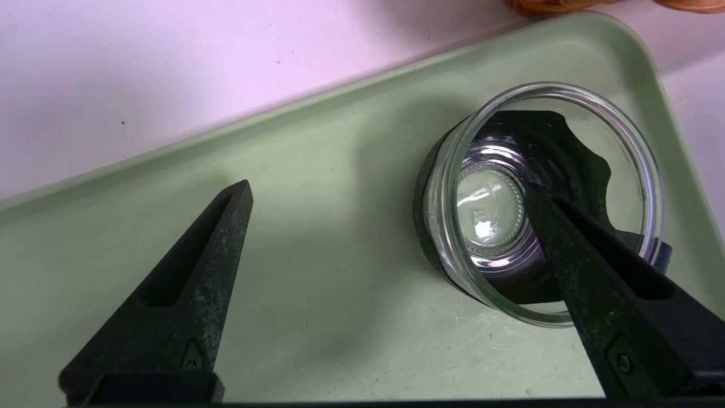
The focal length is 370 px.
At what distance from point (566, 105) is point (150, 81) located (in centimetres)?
16.1

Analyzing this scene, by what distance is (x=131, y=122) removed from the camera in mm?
147

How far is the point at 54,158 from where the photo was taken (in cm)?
14.2

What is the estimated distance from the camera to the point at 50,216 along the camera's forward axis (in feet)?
0.45

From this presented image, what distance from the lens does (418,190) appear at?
0.15 meters

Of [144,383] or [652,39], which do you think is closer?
[144,383]

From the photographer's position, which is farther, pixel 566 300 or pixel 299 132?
pixel 299 132

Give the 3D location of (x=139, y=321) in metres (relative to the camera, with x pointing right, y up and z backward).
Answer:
(-0.044, -0.023, -0.071)

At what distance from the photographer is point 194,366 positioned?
76 mm

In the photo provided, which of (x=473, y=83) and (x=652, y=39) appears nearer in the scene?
(x=473, y=83)

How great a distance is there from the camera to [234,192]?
0.11m

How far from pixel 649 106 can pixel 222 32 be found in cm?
20.3

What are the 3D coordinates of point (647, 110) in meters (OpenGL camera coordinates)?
(0.140, 0.047, -0.177)

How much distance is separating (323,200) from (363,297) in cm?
4.4

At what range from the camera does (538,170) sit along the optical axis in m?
0.15

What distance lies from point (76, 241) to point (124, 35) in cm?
8.6

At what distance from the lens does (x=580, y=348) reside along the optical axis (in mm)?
166
